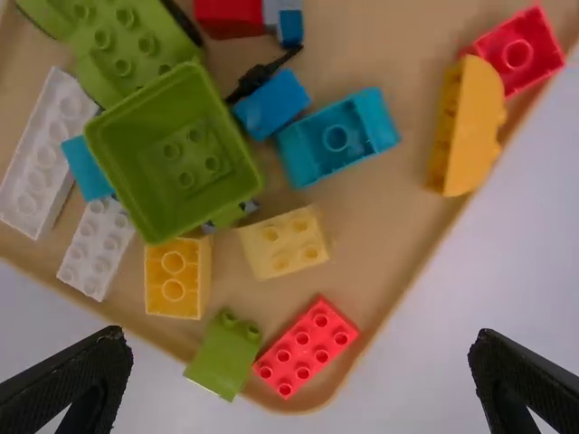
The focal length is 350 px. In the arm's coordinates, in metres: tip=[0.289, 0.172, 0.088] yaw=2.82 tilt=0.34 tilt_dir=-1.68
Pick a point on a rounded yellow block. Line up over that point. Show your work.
Rounded yellow block: at (474, 127)
Spot straight below the gripper: (312, 261)
Error right in the image: about 0.075 m
Error up in the image: about 0.068 m
Image right, in the arm's axes = (cos(yaw), sin(yaw)) = (cos(2.82), sin(2.82)) = (-0.949, 0.316)
Image up, in the arm's axes = (-sin(yaw), cos(yaw)) = (-0.316, -0.949)
Move = error right * image right + error up * image up = 0.075 * (-0.949, 0.316) + 0.068 * (-0.316, -0.949) = (-0.093, -0.041) m
Goal = tip + move = (0.289, 0.172) + (-0.093, -0.041) = (0.196, 0.131) m
Distance to move = sqrt((-0.093)^2 + (-0.041)^2) = 0.102 m
Lined up before the move (within 0.02 m)? 0.102 >= 0.02, so no
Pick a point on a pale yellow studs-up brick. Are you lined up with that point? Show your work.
Pale yellow studs-up brick: at (283, 243)
Spot straight below the gripper: (312, 261)
Error right in the image: about -0.015 m
Error up in the image: about 0.010 m
Image right, in the arm's axes = (cos(yaw), sin(yaw)) = (cos(2.82), sin(2.82)) = (-0.949, 0.316)
Image up, in the arm's axes = (-sin(yaw), cos(yaw)) = (-0.316, -0.949)
Move = error right * image right + error up * image up = -0.015 * (-0.949, 0.316) + 0.010 * (-0.316, -0.949) = (0.011, -0.014) m
Goal = tip + move = (0.289, 0.172) + (0.011, -0.014) = (0.300, 0.158) m
Distance to move = sqrt(0.011^2 + (-0.014)^2) = 0.018 m
Lined up (within 0.02 m)? 0.018 < 0.02, so yes
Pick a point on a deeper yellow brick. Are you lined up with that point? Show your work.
Deeper yellow brick: at (178, 276)
Spot straight below the gripper: (312, 261)
Error right in the image: about -0.076 m
Error up in the image: about -0.009 m
Image right, in the arm's axes = (cos(yaw), sin(yaw)) = (cos(2.82), sin(2.82)) = (-0.949, 0.316)
Image up, in the arm's axes = (-sin(yaw), cos(yaw)) = (-0.316, -0.949)
Move = error right * image right + error up * image up = -0.076 * (-0.949, 0.316) + (-0.009) * (-0.316, -0.949) = (0.075, -0.015) m
Goal = tip + move = (0.289, 0.172) + (0.075, -0.015) = (0.364, 0.157) m
Distance to move = sqrt(0.075^2 + (-0.015)^2) = 0.076 m
Lined up (within 0.02 m)? 0.076 >= 0.02, so no
